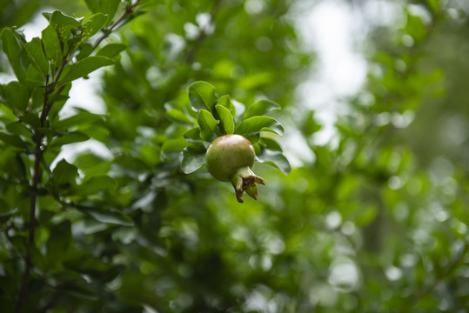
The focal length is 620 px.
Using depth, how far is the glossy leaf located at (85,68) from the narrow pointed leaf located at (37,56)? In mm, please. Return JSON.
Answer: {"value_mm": 44}
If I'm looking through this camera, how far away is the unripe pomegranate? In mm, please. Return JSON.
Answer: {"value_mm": 492}
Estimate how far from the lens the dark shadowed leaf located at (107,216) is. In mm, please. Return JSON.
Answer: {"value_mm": 593}
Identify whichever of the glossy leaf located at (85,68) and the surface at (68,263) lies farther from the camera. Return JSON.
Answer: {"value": "surface at (68,263)"}
